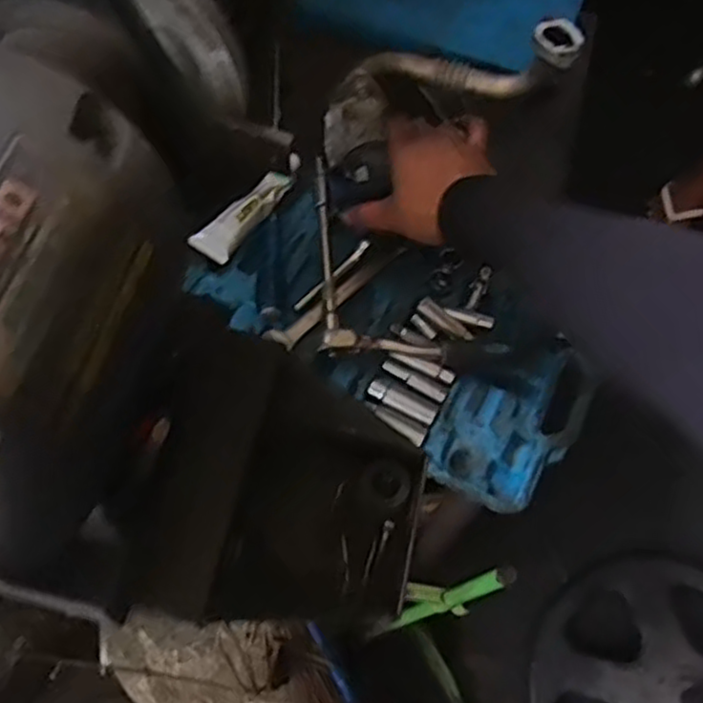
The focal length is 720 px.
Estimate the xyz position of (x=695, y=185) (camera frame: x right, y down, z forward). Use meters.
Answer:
(0.882, -0.424, 1.851)

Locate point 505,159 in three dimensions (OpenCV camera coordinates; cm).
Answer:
(16.4, -20.4, 76.9)

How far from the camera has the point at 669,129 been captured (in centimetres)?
183.1

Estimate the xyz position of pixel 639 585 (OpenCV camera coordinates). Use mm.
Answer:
(522, 424, 1312)

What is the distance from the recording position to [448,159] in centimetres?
59.6

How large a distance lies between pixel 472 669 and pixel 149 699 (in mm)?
525

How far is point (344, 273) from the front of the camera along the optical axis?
2.216 ft

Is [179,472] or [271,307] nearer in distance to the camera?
[179,472]

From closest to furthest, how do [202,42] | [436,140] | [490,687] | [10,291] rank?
1. [10,291]
2. [202,42]
3. [436,140]
4. [490,687]

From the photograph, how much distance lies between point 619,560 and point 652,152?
42.88 inches

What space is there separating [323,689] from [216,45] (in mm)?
972

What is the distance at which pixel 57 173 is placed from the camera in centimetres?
22.6

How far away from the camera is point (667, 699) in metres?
1.158

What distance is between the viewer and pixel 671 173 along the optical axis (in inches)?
73.51

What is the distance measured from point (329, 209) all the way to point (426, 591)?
0.446m

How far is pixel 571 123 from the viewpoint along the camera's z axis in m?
0.863

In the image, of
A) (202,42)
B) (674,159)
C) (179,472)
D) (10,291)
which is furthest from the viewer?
(674,159)

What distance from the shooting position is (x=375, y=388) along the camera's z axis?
0.651m

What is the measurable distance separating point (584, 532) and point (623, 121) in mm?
1105

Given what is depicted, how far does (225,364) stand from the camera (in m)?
0.382

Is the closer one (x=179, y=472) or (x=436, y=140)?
(x=179, y=472)

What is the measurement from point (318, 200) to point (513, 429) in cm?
28.9

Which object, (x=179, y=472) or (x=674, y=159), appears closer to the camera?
(x=179, y=472)
